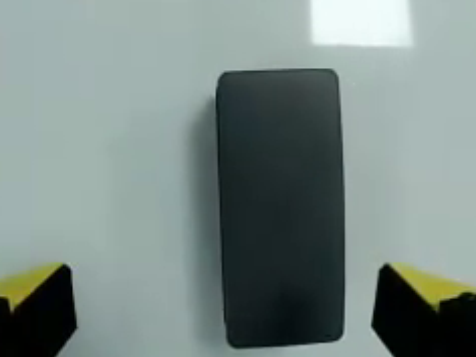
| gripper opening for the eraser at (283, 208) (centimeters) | 4.6 |
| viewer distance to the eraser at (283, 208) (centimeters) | 15.3 |
